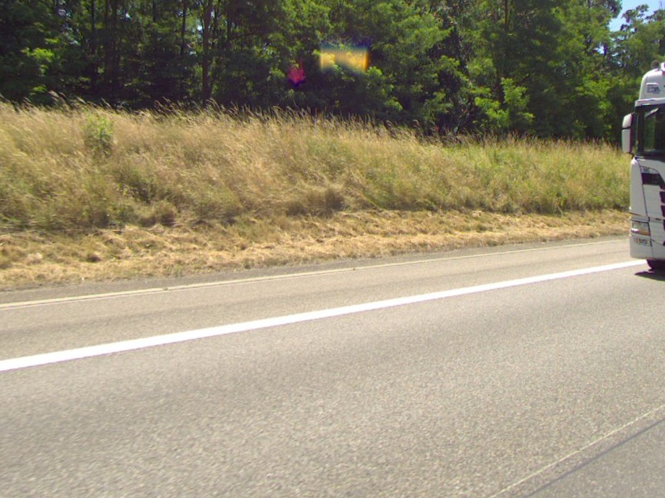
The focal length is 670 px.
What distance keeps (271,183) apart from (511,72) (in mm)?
31648

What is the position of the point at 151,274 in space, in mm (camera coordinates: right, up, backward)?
(-2902, -384, -10540)

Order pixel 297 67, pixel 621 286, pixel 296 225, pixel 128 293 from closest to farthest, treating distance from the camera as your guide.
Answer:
pixel 128 293 → pixel 621 286 → pixel 296 225 → pixel 297 67

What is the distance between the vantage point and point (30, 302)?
27.7 ft

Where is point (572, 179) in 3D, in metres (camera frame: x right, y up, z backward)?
(8.77, 2.52, -24.91)

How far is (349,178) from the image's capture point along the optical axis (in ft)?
56.4

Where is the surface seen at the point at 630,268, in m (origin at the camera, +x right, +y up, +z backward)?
(5.37, -0.32, -12.47)

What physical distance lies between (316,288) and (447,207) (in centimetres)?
982

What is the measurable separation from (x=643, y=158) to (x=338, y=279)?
6.01 meters

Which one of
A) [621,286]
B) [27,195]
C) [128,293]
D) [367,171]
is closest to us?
[128,293]

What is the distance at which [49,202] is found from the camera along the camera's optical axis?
11.7 metres

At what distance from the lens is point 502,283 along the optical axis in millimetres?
10899

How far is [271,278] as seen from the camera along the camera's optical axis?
1096 centimetres

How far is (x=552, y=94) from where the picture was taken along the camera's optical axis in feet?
118

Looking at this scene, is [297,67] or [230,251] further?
[297,67]

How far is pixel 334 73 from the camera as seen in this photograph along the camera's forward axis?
2724cm

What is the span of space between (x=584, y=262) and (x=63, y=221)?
32.6 ft

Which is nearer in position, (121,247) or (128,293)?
(128,293)

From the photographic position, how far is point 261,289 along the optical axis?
9557 millimetres

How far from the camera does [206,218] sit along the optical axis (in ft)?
44.2

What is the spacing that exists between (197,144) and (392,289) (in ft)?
24.3

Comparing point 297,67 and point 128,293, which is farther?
point 297,67

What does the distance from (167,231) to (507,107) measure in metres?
29.4
